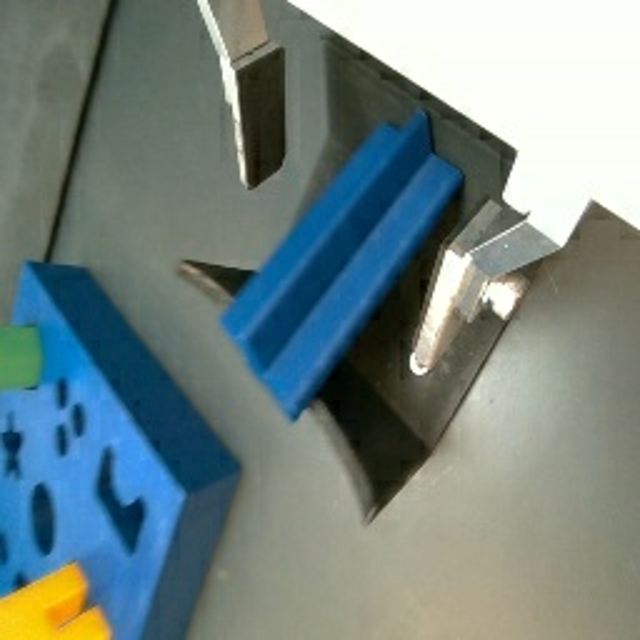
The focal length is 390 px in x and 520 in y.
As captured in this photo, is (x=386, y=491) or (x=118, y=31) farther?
(x=118, y=31)

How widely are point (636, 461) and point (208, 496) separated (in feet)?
0.70

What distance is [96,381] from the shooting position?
0.869 feet

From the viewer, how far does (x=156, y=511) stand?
0.757 ft

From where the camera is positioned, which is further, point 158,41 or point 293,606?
point 158,41

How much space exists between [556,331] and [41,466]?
35.7 centimetres

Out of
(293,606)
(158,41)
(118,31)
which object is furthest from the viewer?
(118,31)

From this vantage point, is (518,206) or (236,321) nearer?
(518,206)

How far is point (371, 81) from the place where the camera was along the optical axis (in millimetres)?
175

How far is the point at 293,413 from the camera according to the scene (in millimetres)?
135

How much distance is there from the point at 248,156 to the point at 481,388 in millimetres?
130

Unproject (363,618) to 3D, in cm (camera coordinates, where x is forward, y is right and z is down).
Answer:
(21.4, 2.8, 12.3)

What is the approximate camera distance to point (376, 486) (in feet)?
0.46

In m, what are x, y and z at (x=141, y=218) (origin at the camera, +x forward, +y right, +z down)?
(0.319, -0.140, -0.064)

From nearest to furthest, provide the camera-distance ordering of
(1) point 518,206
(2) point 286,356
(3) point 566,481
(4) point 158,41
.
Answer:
(1) point 518,206, (2) point 286,356, (3) point 566,481, (4) point 158,41

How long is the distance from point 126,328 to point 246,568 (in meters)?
0.17

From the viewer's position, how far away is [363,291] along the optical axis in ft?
0.48

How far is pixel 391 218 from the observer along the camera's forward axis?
0.16 meters

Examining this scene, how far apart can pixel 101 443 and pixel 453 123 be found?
0.837 feet

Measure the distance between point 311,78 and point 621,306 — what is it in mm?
180

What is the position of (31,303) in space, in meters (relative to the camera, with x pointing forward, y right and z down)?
(0.316, -0.229, -0.012)

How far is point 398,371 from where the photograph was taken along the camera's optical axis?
19.6 centimetres

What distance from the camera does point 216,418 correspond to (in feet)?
0.90
